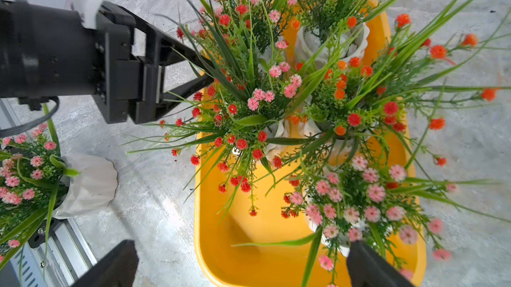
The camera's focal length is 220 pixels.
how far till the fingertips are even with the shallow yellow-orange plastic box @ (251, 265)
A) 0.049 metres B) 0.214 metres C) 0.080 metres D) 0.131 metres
D
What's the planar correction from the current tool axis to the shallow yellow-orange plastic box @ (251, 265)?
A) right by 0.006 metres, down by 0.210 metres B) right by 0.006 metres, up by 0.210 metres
A
